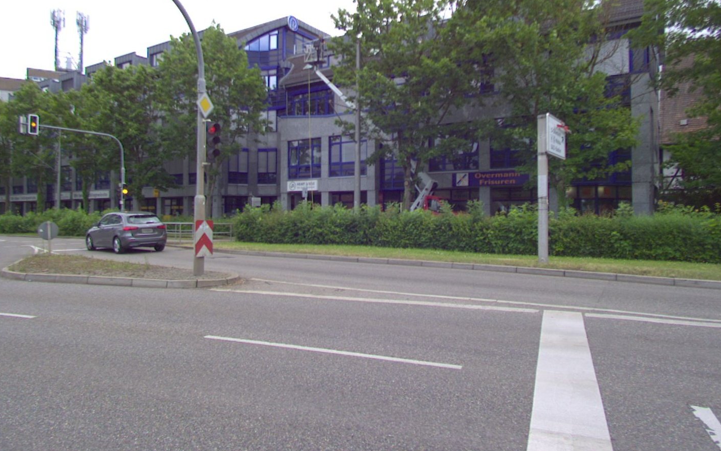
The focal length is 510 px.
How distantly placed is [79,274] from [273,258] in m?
6.11

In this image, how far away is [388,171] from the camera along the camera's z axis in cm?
3258

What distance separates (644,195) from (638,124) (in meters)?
5.25

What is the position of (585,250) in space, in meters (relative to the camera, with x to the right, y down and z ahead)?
(6.93, 0.72, 15.93)

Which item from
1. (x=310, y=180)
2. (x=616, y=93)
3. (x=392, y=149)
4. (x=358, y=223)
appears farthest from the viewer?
(x=310, y=180)

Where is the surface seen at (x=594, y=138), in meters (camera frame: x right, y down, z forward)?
(9.70, -3.54, 21.29)

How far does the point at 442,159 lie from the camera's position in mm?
30043

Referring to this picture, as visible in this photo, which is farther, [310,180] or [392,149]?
[310,180]

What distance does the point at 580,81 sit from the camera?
21.0m

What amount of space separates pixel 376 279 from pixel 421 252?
5063 millimetres

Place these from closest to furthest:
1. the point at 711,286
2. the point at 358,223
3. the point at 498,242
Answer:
the point at 711,286 → the point at 498,242 → the point at 358,223

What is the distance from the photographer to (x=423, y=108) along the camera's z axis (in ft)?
78.5

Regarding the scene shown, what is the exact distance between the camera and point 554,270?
11107 millimetres

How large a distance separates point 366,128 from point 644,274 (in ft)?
66.5

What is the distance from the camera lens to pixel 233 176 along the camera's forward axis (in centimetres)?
4155

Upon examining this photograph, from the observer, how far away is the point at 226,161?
33.7 meters

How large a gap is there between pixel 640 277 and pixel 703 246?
226 inches

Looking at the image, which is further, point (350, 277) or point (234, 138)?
point (234, 138)

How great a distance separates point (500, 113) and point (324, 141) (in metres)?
12.1

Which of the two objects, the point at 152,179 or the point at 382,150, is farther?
the point at 152,179

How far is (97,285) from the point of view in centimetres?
1057

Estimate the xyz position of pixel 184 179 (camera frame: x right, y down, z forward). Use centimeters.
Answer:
(-1507, -377, 4283)

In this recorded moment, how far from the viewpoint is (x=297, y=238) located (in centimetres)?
2243
